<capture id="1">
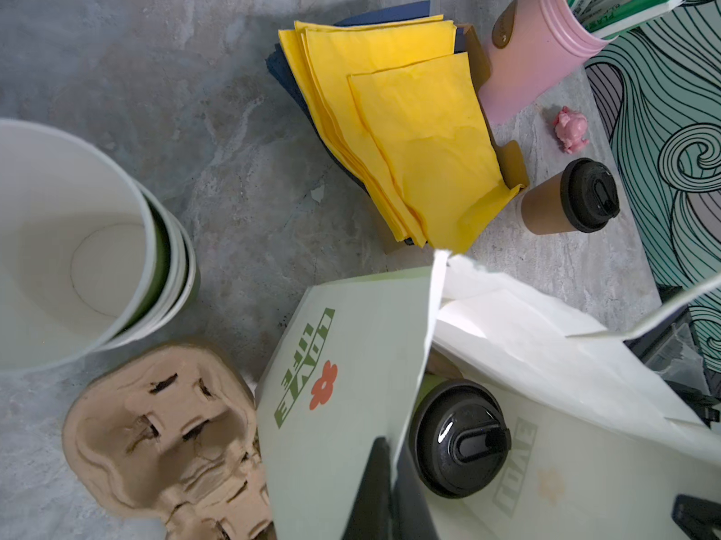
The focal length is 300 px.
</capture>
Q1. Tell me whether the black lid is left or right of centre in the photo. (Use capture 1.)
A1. right

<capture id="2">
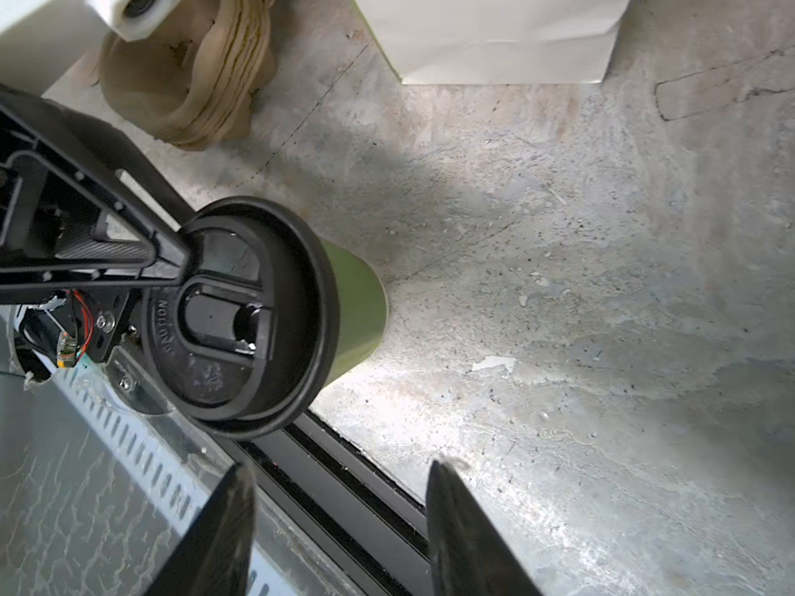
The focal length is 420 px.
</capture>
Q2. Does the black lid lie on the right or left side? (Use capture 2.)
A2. left

